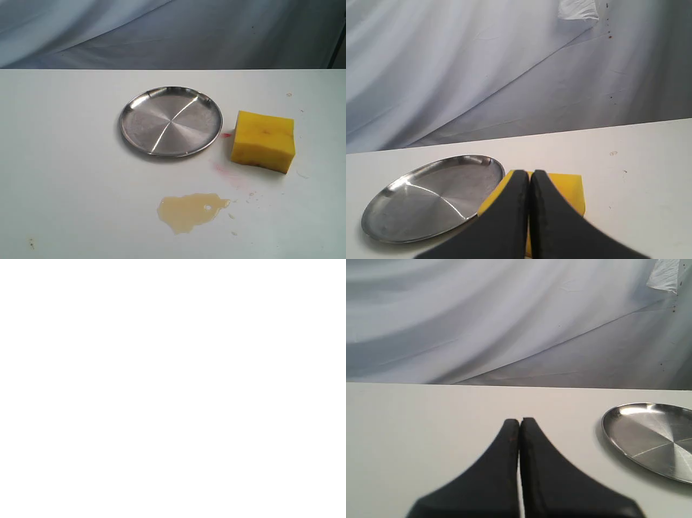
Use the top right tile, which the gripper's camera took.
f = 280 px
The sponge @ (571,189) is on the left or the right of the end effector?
Right.
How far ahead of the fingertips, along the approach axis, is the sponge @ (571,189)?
235 millimetres.
